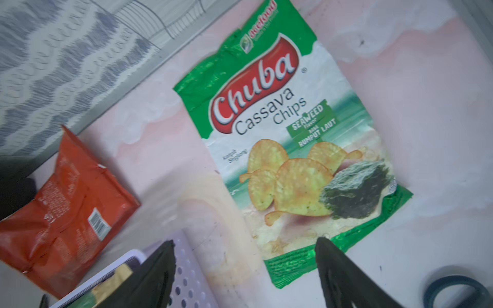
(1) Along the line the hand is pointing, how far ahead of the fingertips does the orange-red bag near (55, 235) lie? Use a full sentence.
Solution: The axial distance from the jaws to the orange-red bag near (55, 235) is 16.2 centimeters.
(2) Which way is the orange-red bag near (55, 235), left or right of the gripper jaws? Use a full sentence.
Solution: Measured against the claw, the orange-red bag near (55, 235) lies left.
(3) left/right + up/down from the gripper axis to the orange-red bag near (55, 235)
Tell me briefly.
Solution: Move 36.5 centimeters to the left and 19.7 centimeters down.
